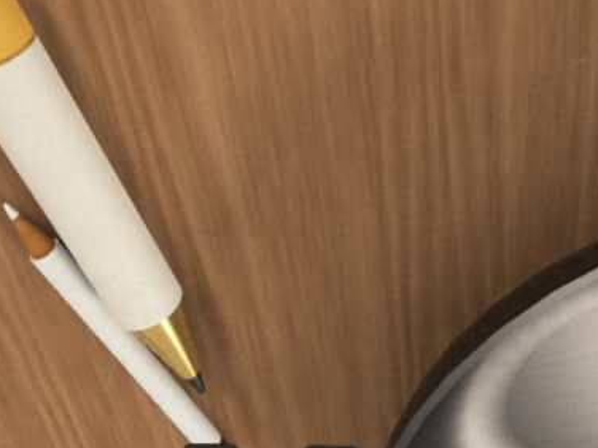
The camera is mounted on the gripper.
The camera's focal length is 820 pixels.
Report the depth value at the pen seen at <110, 331>. Answer: 19.8 cm
Could you estimate how far the marker seen at <61, 162> is from the camera? Answer: 16.1 cm
Compared with pixel <434, 267>, is pixel <366, 91> closer to the camera? Answer: Yes
What's the camera depth reading for pixel <258, 69>? Answer: 17.5 cm
I need to know which of pixel <511, 91> and pixel <489, 291> is farther from the camera. Answer: Pixel <489, 291>
